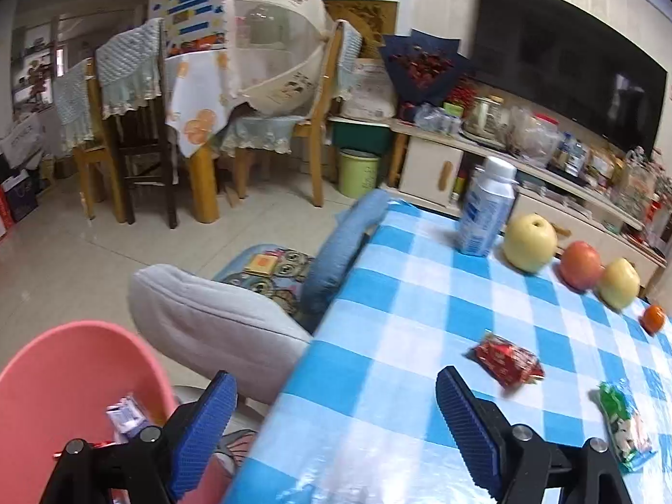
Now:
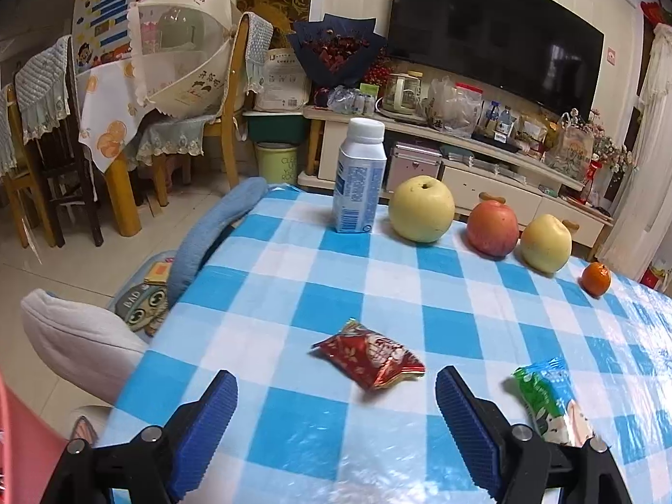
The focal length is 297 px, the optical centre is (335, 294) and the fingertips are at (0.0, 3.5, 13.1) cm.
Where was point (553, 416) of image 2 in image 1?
[623, 420]
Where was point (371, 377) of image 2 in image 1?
[513, 378]
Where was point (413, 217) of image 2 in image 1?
[525, 249]
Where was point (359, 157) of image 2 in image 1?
[495, 193]
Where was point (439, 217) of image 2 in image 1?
[544, 252]
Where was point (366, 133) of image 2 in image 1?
[502, 174]
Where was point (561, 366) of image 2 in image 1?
[627, 385]
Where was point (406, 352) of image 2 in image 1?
[537, 360]
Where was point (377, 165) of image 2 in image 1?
[506, 201]
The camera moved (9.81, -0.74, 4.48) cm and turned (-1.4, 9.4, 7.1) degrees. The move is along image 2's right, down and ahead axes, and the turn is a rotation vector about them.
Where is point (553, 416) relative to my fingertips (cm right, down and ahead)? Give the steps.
Same point in image 1: (623, 420)
Lens distortion: too large to triangulate
Estimated depth ≈ 16.1 cm
Right of the camera ≈ 16.1 cm
Down from the camera ≈ 9.1 cm
Offset = (right, down, depth) − fingertips = (16.1, 9.1, 16.1) − (0.0, 3.5, 13.1) = (16.1, 5.6, 3.0) cm
Would the fingertips close on that exact spot? no
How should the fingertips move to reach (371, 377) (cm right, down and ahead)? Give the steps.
Same point in image 1: (513, 378)
Lens distortion: too large to triangulate
Estimated depth ≈ 19.1 cm
Right of the camera ≈ 2.4 cm
Down from the camera ≈ 5.6 cm
Offset = (right, down, depth) − fingertips = (2.4, 5.6, 19.1) − (0.0, 3.5, 13.1) = (2.4, 2.1, 6.0) cm
Would the fingertips close on that exact spot? no
